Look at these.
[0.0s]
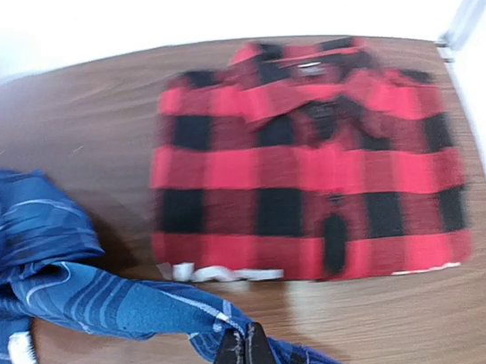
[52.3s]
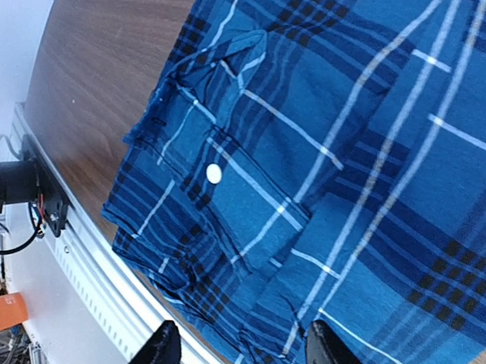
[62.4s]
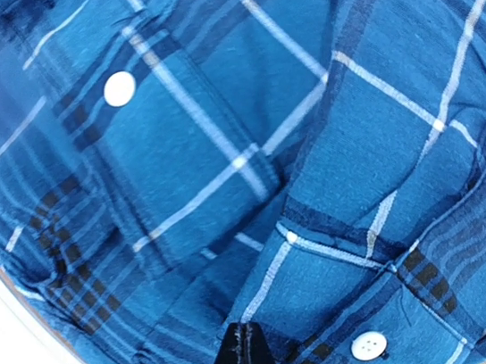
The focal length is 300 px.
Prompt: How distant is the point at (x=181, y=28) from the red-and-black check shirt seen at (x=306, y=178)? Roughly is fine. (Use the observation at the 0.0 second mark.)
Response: Roughly 273 mm in a straight line.

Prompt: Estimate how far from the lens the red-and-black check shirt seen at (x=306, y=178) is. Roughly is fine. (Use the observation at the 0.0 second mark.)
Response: It's 233 mm away.

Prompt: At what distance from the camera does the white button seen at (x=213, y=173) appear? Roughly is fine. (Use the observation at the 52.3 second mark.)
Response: Maybe 194 mm.

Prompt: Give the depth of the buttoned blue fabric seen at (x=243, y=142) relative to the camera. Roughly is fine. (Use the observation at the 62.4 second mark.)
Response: It's 96 mm away.

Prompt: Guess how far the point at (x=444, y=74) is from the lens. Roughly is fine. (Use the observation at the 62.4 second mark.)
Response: 80 mm, roughly.

